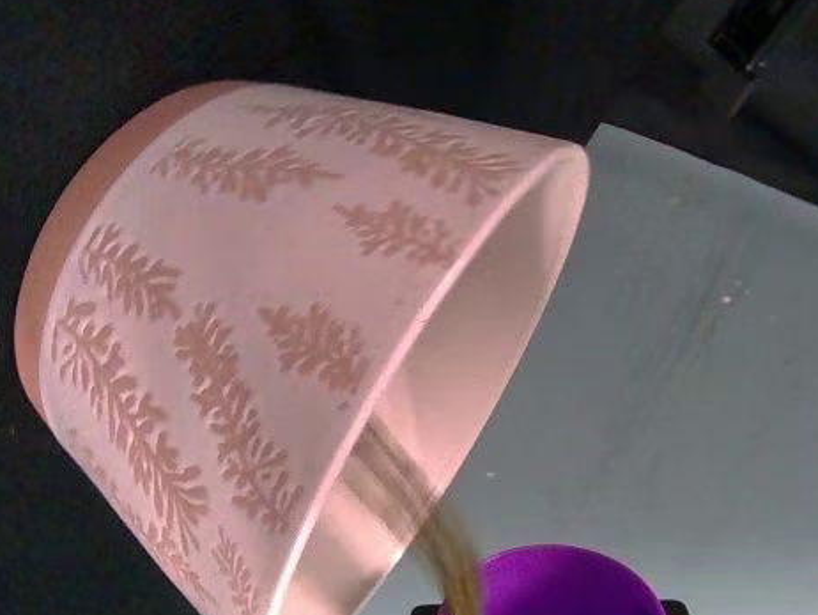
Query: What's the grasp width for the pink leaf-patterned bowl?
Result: 9.2 centimetres
